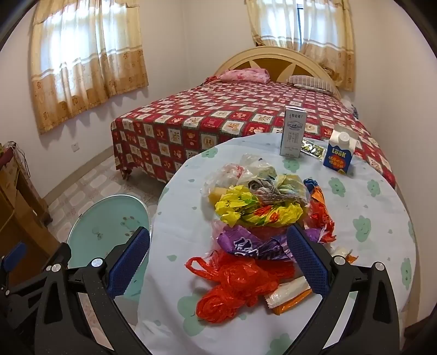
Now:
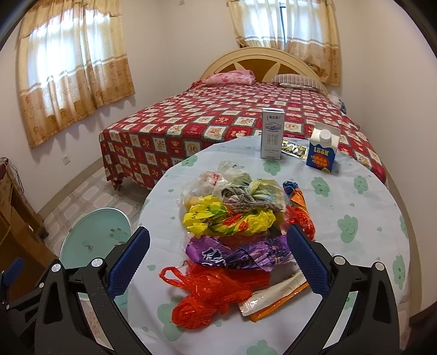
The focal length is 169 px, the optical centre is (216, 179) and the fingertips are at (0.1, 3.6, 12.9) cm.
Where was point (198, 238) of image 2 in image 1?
[231, 227]
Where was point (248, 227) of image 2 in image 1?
[279, 218]
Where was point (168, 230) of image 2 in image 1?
[190, 220]
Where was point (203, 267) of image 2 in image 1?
[234, 257]
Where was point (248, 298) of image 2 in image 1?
[274, 290]
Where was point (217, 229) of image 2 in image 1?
[248, 219]
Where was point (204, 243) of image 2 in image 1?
[236, 232]
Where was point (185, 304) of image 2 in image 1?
[212, 296]
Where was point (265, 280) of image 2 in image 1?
[291, 272]
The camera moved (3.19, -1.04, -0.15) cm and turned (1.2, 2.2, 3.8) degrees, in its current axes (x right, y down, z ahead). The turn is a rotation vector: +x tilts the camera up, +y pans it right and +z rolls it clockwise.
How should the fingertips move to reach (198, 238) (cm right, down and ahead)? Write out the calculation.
Match in image 1: (231, 227)
Lens distortion: small
Corrected for the turn = (231, 227) rotated by (-1.2, -2.2, -3.8) degrees = (228, 230)
Shift in x = 228 - 198 = 30 px
Pixels from centre = 228 - 216 = 12 px
Depth = (focal length * move right - pixels from centre * move ahead) / shift = (169 * 3.19 - 12 * (-0.15)) / 30 = (539.11 - (-1.8)) / 30 = 540.91 / 30 = 18.0 cm
Right of the camera: about -2.0 cm
Down from the camera: about 6.6 cm
From the fingertips = (right, down, depth) - fingertips = (-2.0, 6.6, 18.0) - (0.1, 3.6, 12.9) = (-2.1, 3.0, 5.1) cm
If I closed now, would that point be between the fingertips? no
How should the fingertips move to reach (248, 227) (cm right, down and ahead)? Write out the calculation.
Match in image 1: (279, 218)
Lens distortion: too large to triangulate
Estimated depth: about 18.5 cm
Right of the camera: about 3.7 cm
Down from the camera: about 5.4 cm
From the fingertips = (right, down, depth) - fingertips = (3.7, 5.4, 18.5) - (0.1, 3.6, 12.9) = (3.6, 1.8, 5.6) cm
If I closed now, would that point be between the fingertips? no
